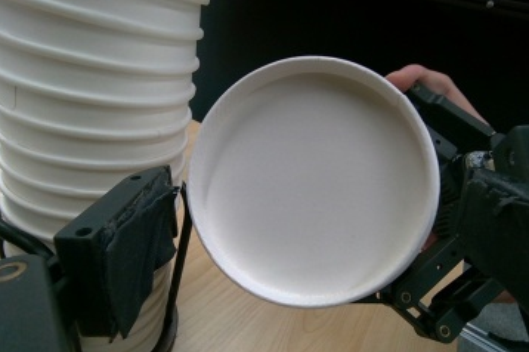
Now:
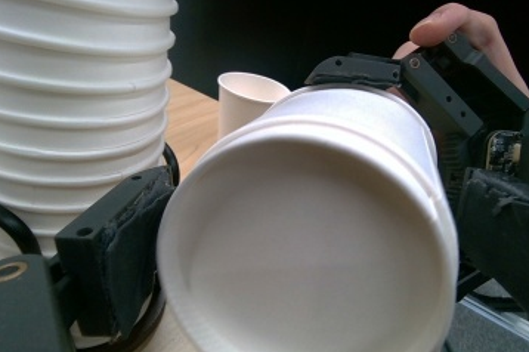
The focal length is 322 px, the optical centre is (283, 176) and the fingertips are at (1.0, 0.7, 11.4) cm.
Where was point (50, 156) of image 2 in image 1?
[82, 194]
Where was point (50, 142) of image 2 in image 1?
[84, 182]
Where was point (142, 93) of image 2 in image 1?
[165, 139]
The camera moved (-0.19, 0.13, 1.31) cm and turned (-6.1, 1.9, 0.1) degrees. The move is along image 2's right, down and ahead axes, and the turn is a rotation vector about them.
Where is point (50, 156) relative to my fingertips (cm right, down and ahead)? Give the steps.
Same point in image 1: (82, 194)
Lens distortion: small
Without the rotation = (82, 194) rotated by (6.1, -1.9, -0.1) degrees = (67, 160)
Shift in x = 67 − 50 = 17 px
Pixels from centre = 67 − 283 = -216 px
Depth = (focal length × move right − pixels from centre × move ahead) ÷ shift = (322 × (-0.19) − (-216) × 1.31) ÷ 17 = (-61.18 − (-282.96)) ÷ 17 = 221.78 ÷ 17 = 13.0 cm
Right of the camera = (x − centre x) × depth ÷ focal length = (50 − 283) × 13.0 ÷ 322 = -9.4 cm
Down from the camera = (y − centre y) × depth ÷ focal length = (156 − 176) × 13.0 ÷ 322 = -0.8 cm
Offset = (right, down, depth) − fingertips = (-9.4, -0.8, 13.0) − (1.0, 0.7, 11.4) = (-10.4, -1.5, 1.6) cm
Is that point where the fingertips would close? no
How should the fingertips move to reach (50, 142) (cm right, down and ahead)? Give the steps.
Same point in image 1: (84, 182)
Lens distortion: small
Without the rotation = (84, 182) rotated by (6.1, -1.9, -0.1) degrees = (68, 148)
Shift in x = 68 − 50 = 18 px
Pixels from centre = 68 − 283 = -215 px
Depth = (focal length × move right − pixels from centre × move ahead) ÷ shift = (322 × (-0.19) − (-215) × 1.31) ÷ 18 = (-61.18 − (-281.65)) ÷ 18 = 220.47 ÷ 18 = 12.2 cm
Right of the camera = (x − centre x) × depth ÷ focal length = (50 − 283) × 12.2 ÷ 322 = -8.8 cm
Down from the camera = (y − centre y) × depth ÷ focal length = (142 − 176) × 12.2 ÷ 322 = -1.3 cm
Offset = (right, down, depth) − fingertips = (-8.8, -1.3, 12.2) − (1.0, 0.7, 11.4) = (-9.8, -2.0, 0.8) cm
Is that point where the fingertips would close? no
